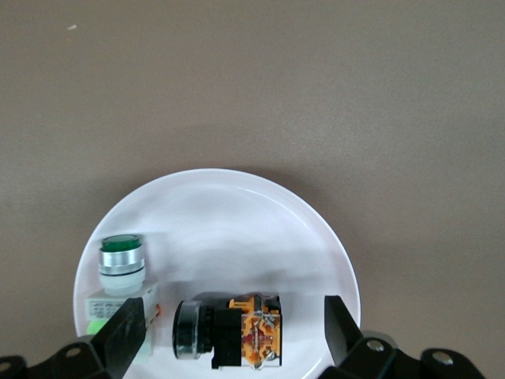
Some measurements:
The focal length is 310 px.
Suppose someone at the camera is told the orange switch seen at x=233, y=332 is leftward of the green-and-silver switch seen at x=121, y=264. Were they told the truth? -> no
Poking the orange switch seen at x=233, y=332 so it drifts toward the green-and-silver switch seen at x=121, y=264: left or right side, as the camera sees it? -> right
